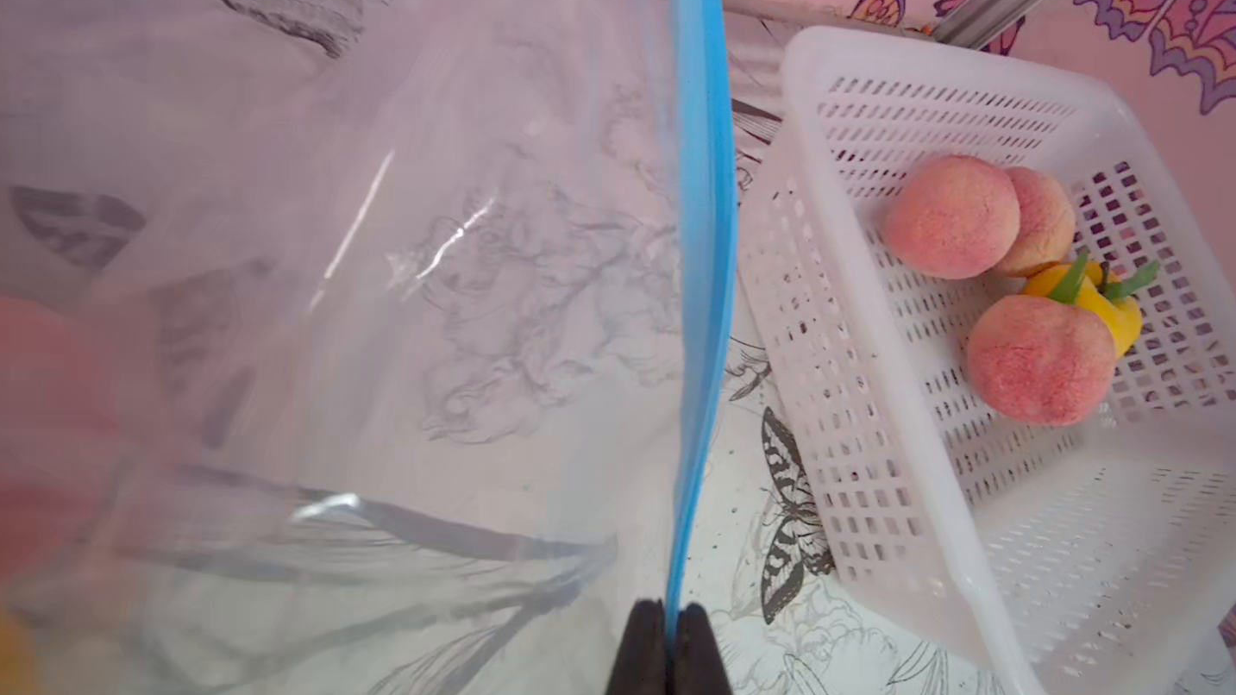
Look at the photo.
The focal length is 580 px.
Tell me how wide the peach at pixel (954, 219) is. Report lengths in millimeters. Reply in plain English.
Close to 68 mm.

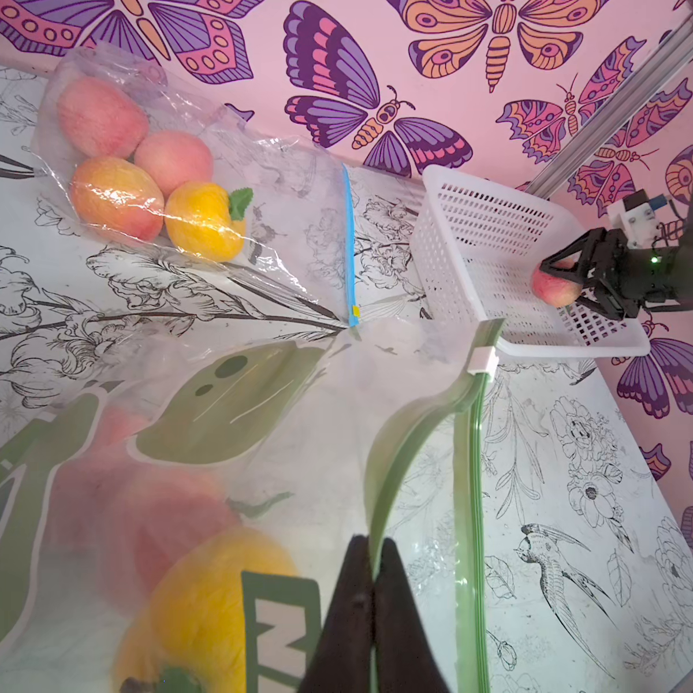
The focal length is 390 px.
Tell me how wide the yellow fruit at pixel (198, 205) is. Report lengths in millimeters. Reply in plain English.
Close to 55 mm.

